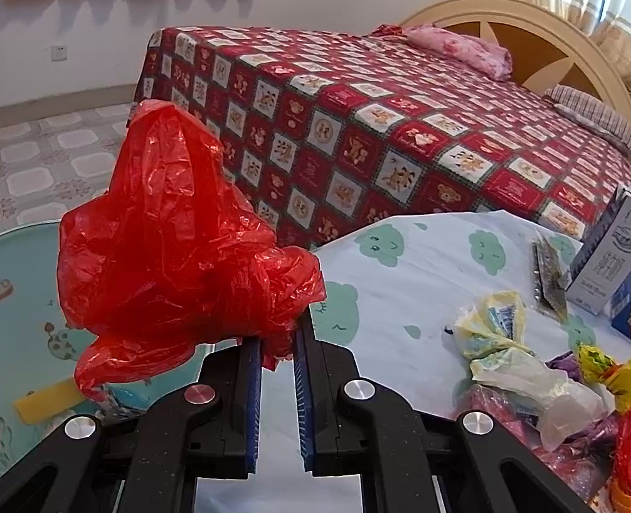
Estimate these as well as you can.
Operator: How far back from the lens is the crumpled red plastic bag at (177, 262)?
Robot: Around 8.4 cm
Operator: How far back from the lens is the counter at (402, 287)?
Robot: Around 29.8 cm
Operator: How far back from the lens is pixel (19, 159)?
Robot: Around 129.4 cm
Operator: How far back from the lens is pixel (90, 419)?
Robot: Around 6.2 cm
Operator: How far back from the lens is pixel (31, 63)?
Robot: Around 140.3 cm
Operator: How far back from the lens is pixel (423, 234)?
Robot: Around 36.3 cm
